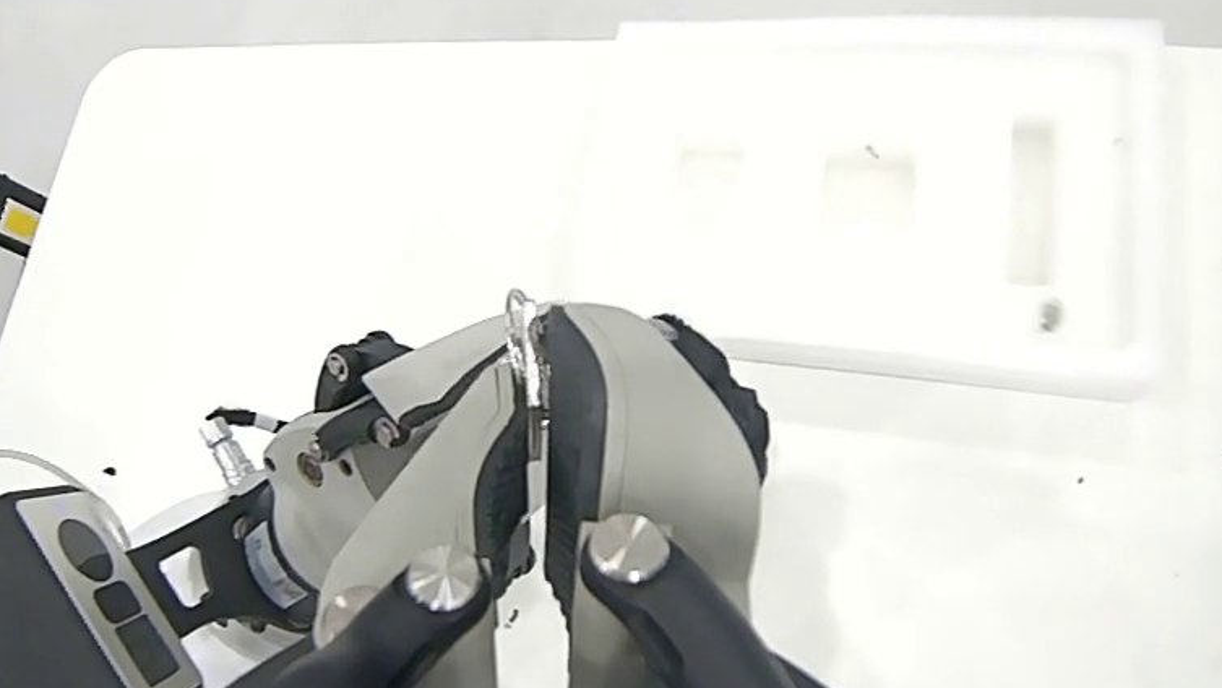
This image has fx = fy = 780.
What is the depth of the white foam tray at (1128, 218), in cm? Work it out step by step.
Actual size ~ 31.7 cm
Opposite edges: (583, 191), (1157, 211)
Apparent size = sqrt((1157 - 583)**2 + (211 - 191)**2) = 574 px
Distance from the camera = focal length * actual size / apparent size = 780 * 31.7 / 574 = 43.1 cm
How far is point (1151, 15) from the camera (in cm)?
103.5
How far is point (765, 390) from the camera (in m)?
0.458
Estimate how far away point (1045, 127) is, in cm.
41.8
